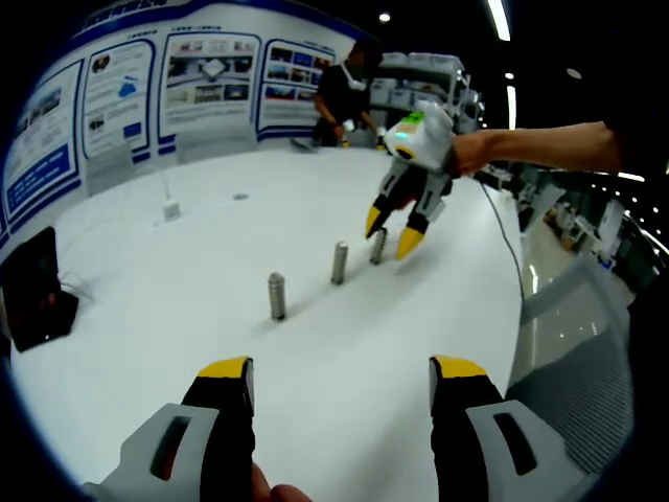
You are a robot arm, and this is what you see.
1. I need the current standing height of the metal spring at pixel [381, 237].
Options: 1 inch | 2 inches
2 inches
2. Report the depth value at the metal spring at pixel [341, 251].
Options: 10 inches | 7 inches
10 inches
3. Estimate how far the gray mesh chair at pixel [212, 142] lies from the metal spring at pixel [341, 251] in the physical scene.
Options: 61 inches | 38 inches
38 inches
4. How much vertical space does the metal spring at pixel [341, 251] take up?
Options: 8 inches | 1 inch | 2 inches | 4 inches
2 inches
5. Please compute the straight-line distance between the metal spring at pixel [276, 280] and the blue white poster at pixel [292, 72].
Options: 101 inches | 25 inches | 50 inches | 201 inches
101 inches
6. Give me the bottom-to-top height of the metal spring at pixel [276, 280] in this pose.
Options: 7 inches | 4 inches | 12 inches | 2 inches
2 inches
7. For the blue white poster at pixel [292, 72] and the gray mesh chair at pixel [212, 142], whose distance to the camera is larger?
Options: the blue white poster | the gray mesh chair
the blue white poster
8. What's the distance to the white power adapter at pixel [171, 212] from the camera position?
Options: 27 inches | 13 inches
13 inches
